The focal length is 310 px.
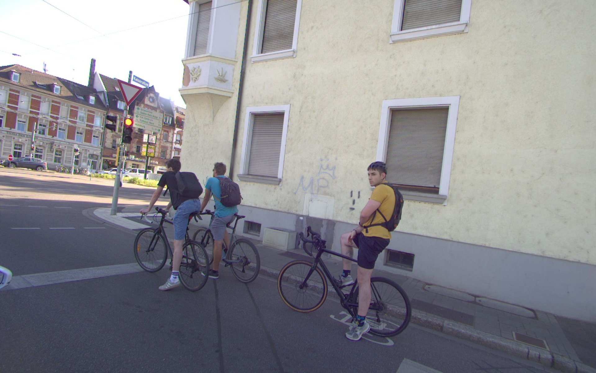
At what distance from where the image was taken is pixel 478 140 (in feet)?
19.2

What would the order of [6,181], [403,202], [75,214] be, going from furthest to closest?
[6,181] > [75,214] > [403,202]

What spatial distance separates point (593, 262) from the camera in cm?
492

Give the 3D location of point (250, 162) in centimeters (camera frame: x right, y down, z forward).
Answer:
(-144, -92, 893)

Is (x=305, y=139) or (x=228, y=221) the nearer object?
(x=228, y=221)

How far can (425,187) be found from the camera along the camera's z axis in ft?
21.3

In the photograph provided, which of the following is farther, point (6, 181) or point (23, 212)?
point (6, 181)

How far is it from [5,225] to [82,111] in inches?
2189

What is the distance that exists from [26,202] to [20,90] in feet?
158

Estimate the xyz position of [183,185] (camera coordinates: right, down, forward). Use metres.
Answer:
(-1.59, -0.13, 4.22)

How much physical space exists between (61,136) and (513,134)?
6475cm

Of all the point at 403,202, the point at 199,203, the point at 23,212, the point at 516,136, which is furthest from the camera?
the point at 23,212

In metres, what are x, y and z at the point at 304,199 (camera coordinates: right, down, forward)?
(0.12, 0.12, 7.76)

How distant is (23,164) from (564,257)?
1994 inches

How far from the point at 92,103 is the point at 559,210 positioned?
63942 mm

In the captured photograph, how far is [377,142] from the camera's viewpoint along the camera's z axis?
6.83 m

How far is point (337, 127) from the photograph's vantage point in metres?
7.38

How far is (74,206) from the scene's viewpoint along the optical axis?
11376 mm

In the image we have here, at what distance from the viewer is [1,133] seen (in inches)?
1694

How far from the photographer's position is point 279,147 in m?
8.43

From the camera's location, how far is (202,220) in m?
4.44

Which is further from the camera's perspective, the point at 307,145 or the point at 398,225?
the point at 307,145

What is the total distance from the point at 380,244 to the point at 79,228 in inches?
297
